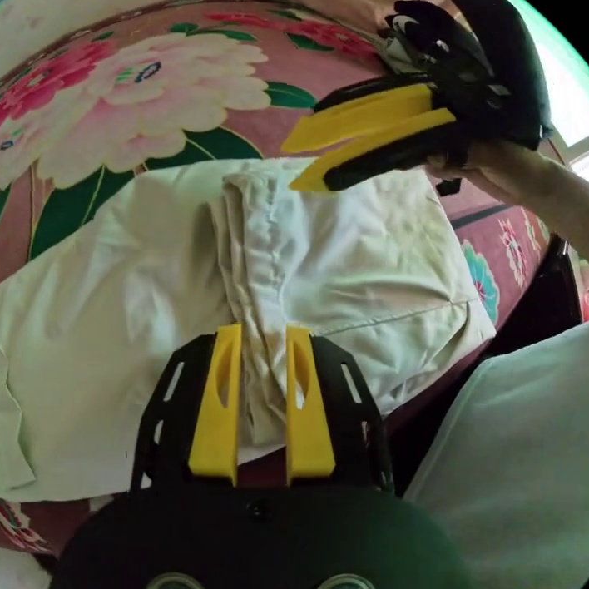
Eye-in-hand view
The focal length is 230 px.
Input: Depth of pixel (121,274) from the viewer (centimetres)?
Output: 16.3cm
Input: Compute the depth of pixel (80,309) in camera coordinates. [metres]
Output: 0.151m
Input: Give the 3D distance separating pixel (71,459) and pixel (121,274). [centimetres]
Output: 18.5cm
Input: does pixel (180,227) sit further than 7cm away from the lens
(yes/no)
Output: yes
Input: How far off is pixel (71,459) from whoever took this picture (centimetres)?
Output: 11.5cm
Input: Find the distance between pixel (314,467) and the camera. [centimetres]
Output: 5.7cm
